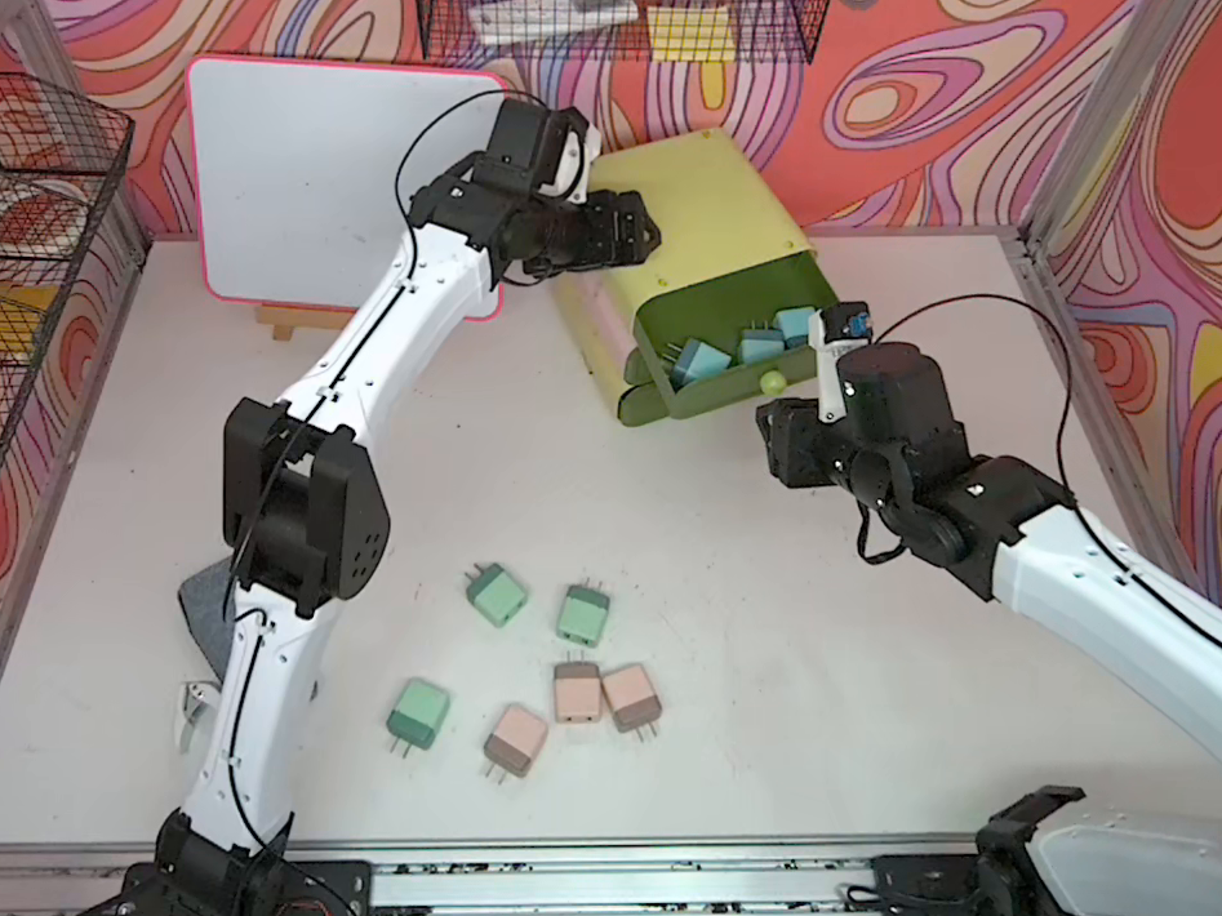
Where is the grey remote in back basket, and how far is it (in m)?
(554, 12), 0.905 m
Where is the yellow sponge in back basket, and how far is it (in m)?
(706, 31), 0.928 m
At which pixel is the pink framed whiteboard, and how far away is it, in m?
(305, 177), 1.041 m
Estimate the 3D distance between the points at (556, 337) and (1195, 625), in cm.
73.1
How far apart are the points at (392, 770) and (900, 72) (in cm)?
90.7
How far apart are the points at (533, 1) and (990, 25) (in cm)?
51.9
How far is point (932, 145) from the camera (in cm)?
116.5
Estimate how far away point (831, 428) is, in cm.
73.2
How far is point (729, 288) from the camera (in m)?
0.899
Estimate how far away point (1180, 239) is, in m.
0.994
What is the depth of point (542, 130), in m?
0.738
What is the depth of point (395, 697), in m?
0.852
